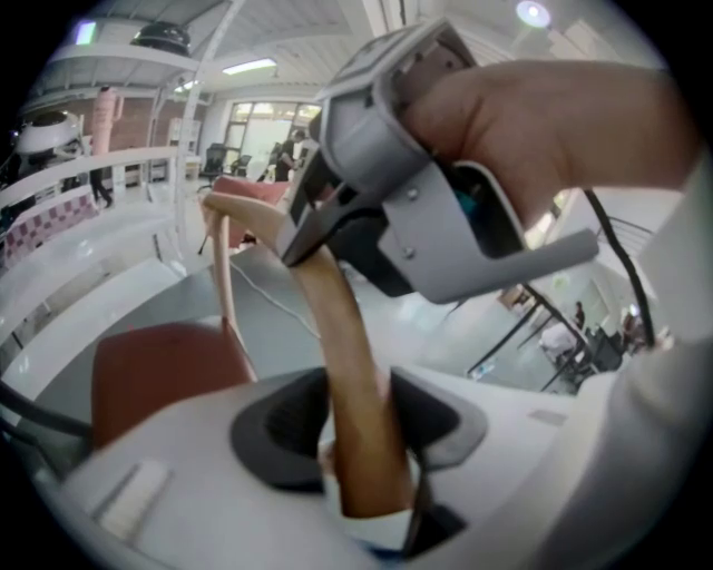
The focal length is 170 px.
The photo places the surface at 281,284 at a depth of 1.035 m.
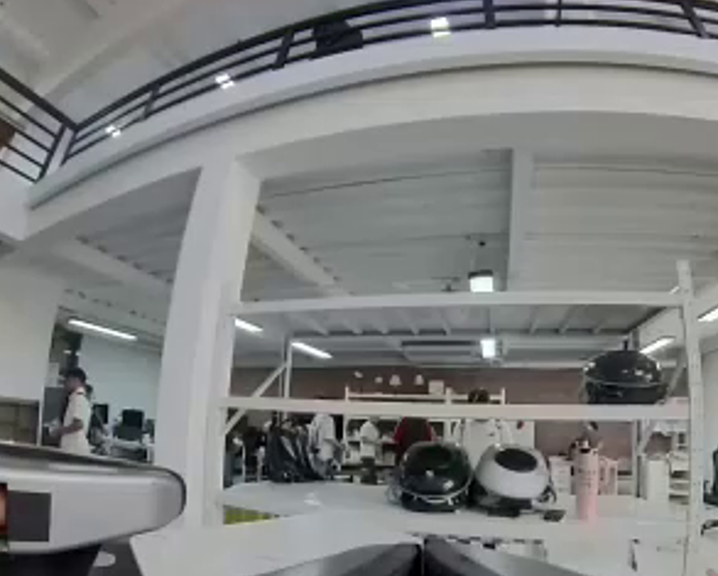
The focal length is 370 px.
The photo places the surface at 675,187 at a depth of 1.835 m.
